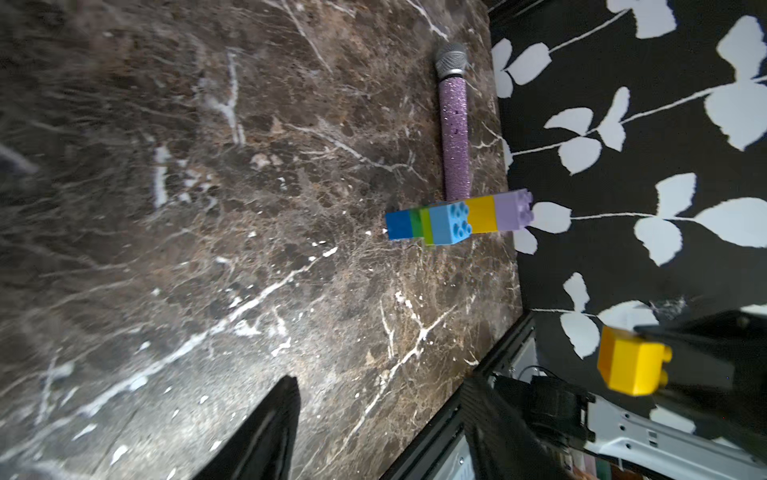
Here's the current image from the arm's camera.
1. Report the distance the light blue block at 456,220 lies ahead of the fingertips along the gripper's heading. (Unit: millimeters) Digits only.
150
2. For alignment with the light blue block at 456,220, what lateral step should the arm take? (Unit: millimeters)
right: 69
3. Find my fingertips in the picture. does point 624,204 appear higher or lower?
higher
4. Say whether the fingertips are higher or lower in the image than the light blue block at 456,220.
lower
